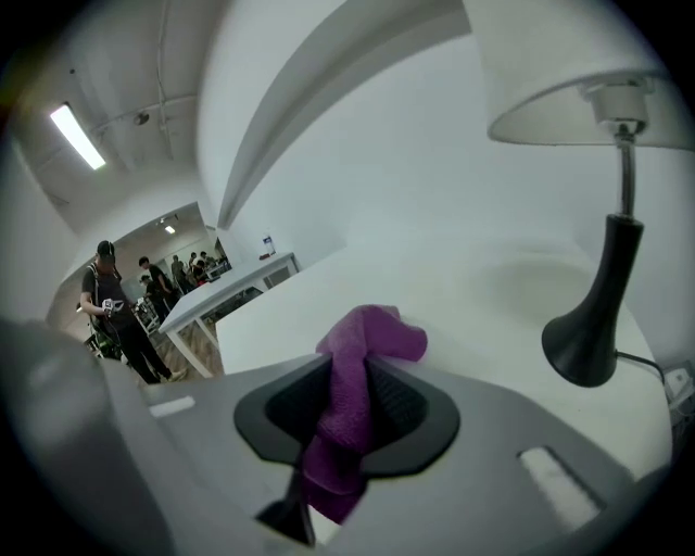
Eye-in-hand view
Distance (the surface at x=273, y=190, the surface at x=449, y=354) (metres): 1.187
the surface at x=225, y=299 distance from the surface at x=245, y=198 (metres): 1.004
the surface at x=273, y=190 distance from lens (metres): 0.944
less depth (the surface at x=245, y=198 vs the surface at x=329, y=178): surface at x=329, y=178
